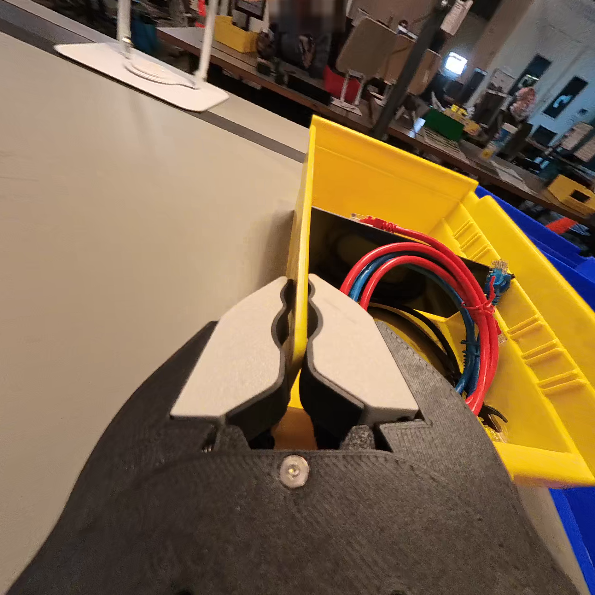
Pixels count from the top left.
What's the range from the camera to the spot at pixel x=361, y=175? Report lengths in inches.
The distance from the camera to the spot at pixel x=361, y=175 is 11.9in.
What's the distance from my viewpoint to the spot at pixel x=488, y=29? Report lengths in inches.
The spot at pixel x=488, y=29 lies at roughly 188.7in from the camera.
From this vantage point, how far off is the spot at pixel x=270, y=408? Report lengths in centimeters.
Along the camera's viewing axis, the spot at pixel x=270, y=408 is 7.2cm out.
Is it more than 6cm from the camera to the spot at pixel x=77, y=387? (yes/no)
yes
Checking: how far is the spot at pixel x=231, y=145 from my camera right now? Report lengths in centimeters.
From the viewpoint of this photo, the spot at pixel x=231, y=145 is 38.9cm away.
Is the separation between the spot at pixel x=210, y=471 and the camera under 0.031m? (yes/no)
no
